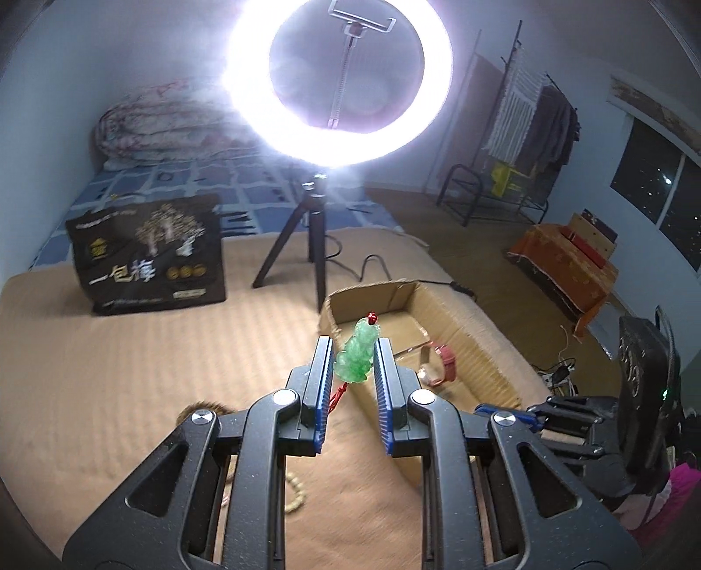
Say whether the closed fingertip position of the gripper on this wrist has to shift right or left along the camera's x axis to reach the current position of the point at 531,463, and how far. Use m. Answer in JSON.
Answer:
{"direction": "right", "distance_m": 0.049}

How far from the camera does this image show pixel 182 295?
0.331 m

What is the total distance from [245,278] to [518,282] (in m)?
1.497

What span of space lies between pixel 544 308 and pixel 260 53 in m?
1.630

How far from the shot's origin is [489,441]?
0.198 feet

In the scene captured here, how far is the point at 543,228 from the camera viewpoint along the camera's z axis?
1.401 m

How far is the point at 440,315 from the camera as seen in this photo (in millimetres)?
389

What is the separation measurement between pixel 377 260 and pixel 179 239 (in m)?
0.376

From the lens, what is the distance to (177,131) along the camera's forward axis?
720mm

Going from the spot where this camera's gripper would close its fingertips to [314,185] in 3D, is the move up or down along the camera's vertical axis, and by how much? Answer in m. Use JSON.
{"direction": "up", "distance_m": 0.152}

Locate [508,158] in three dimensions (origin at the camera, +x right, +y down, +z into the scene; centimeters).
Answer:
(124.8, -93.7, 172.8)

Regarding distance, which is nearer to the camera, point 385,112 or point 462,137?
point 385,112

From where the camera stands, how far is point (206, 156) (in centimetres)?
84.9

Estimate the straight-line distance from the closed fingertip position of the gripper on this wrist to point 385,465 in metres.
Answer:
0.210

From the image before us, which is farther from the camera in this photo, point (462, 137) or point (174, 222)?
point (462, 137)

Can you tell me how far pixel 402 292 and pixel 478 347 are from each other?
147 mm

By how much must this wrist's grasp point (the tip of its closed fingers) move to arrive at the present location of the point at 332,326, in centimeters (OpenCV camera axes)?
(-2.1, 2.3, 17.8)

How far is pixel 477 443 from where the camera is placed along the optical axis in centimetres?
6.3

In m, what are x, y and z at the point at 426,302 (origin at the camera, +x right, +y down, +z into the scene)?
(0.117, 0.040, 0.412)

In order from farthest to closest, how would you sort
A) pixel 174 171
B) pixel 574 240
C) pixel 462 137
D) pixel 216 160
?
pixel 462 137
pixel 574 240
pixel 216 160
pixel 174 171

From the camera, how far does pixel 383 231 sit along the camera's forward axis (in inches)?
26.41

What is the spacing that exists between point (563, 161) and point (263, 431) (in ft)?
8.980

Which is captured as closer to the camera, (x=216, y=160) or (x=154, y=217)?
(x=154, y=217)

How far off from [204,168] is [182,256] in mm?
641

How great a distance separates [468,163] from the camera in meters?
2.145

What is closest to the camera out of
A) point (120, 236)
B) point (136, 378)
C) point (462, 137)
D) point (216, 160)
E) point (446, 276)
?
point (136, 378)

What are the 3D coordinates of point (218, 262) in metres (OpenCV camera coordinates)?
(-0.184, -0.019, 0.343)
